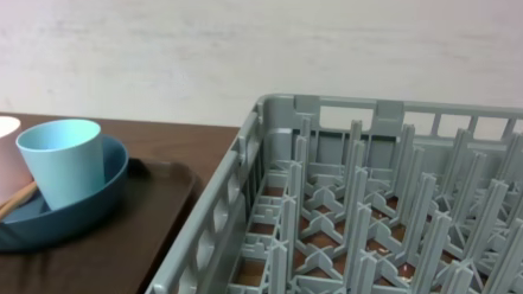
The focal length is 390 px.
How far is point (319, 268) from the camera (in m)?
0.335
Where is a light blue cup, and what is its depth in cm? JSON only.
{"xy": [65, 187], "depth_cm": 37.4}
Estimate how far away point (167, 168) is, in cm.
48.7
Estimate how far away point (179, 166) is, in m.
0.484
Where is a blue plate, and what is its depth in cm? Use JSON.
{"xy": [36, 227], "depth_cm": 33.4}
